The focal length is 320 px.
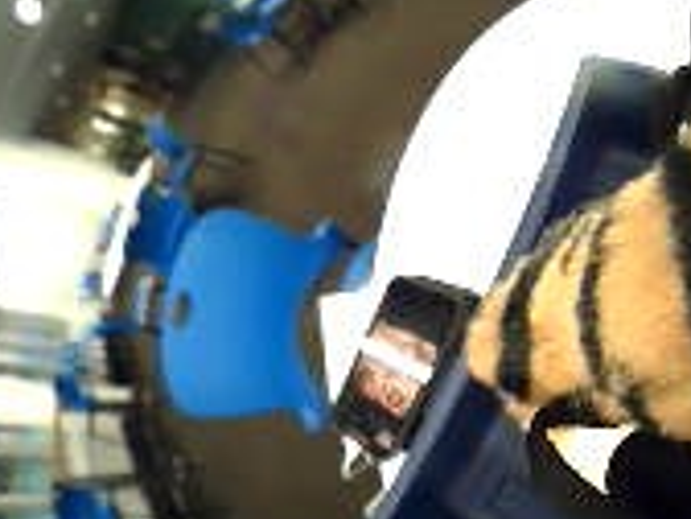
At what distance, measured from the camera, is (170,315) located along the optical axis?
0.706m

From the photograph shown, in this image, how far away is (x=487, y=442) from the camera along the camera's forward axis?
8.87 inches

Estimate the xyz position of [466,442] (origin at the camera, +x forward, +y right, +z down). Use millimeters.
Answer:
(215, 98, 140)

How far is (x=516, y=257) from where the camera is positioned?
19.1cm

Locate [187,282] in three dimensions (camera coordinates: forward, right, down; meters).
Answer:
(0.714, -0.379, 0.044)

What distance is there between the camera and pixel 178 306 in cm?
70.7

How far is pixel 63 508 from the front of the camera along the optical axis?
927 mm

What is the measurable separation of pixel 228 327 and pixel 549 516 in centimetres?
62.4

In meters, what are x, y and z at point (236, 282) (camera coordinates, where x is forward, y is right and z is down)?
(0.665, -0.234, 0.044)

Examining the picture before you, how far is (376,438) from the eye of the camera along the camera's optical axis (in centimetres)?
25.0

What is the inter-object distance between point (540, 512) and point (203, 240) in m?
0.789

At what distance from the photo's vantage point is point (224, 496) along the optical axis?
1.595m

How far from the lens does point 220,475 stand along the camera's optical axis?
65.93 inches

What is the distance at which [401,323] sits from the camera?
0.913 feet
